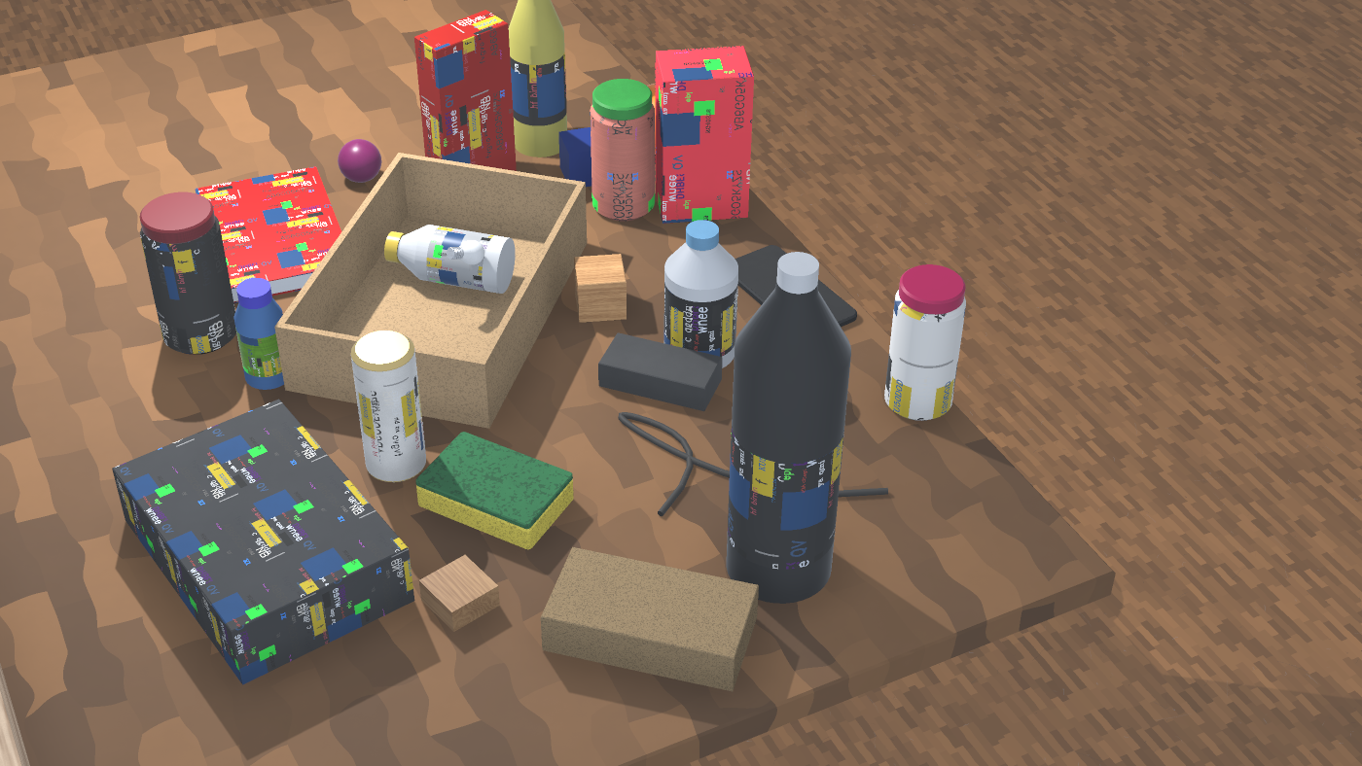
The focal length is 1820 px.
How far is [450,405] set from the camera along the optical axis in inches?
64.75

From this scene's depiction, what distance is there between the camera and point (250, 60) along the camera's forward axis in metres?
2.149

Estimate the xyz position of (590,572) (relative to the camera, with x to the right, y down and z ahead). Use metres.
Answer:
(-0.073, 0.152, 1.458)

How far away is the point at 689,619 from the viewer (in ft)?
4.657

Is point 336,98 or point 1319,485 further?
point 1319,485

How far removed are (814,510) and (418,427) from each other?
36.5 cm

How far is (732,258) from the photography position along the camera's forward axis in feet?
5.501

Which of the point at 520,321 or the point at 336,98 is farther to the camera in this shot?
the point at 336,98

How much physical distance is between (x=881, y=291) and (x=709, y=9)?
0.977 meters

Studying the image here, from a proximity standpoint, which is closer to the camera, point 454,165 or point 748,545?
point 748,545

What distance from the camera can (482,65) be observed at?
185.8 centimetres

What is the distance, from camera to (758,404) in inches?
53.63

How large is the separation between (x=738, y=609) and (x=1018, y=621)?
0.793 ft

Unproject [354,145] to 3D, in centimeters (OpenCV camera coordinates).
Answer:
(-34.5, -25.2, 192.6)

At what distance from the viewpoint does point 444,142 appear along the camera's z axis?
6.156 ft

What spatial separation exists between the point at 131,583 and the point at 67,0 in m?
2.487

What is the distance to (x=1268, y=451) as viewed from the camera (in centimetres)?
265.9
